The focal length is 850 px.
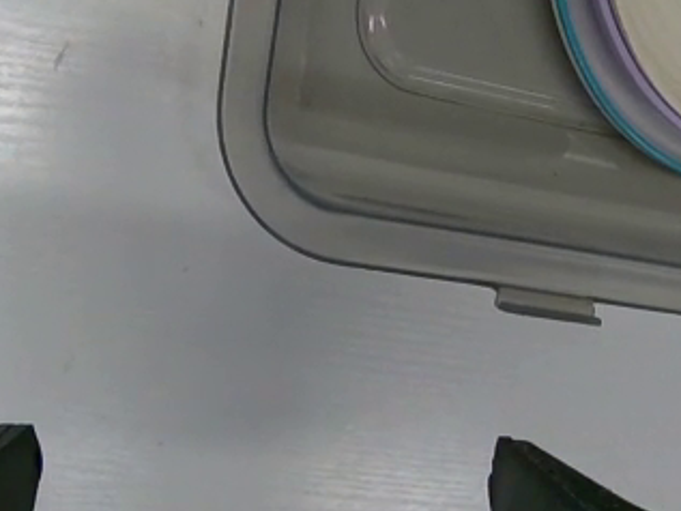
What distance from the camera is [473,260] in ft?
0.846

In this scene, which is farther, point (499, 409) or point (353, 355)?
point (499, 409)

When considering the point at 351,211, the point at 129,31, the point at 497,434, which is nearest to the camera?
the point at 351,211

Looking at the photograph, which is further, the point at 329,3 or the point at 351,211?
the point at 329,3

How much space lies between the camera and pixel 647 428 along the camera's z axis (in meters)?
0.396

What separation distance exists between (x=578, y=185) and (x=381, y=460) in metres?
0.142

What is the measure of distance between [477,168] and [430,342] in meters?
0.073

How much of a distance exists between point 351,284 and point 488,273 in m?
0.094

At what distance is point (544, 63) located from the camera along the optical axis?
0.350m

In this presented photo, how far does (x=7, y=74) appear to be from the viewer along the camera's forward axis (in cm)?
29.2

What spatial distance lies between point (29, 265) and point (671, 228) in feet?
0.884

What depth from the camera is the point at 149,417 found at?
0.326m

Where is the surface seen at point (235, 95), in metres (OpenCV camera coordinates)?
(-0.028, -0.042, 0.231)

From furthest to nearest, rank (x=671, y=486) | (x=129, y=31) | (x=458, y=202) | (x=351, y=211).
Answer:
(x=671, y=486)
(x=458, y=202)
(x=129, y=31)
(x=351, y=211)

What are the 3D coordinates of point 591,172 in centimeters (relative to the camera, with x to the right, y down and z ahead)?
(10.4, -3.3, 36.3)

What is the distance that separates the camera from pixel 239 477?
1.119 feet

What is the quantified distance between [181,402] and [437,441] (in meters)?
0.114

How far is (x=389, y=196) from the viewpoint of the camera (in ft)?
1.116

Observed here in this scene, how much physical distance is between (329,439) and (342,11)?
0.168 metres

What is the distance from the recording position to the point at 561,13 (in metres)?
0.322

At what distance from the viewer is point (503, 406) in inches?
14.63

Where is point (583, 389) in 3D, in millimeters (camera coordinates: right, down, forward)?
(109, 61, 382)

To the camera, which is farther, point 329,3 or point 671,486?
point 671,486
